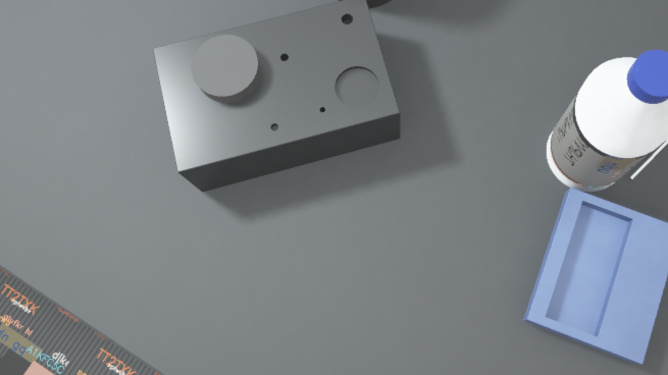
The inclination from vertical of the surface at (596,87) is 30 degrees.
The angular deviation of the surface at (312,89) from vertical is 90 degrees.
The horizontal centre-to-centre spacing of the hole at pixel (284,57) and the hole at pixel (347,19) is 57 mm.
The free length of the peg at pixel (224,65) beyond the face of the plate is 14 mm.
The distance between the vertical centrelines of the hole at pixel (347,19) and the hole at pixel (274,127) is 102 mm.
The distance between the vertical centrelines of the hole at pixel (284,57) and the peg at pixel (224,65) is 43 mm.
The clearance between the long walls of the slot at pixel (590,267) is 41 mm.
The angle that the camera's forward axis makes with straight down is 14 degrees.
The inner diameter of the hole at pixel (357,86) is 34 mm.
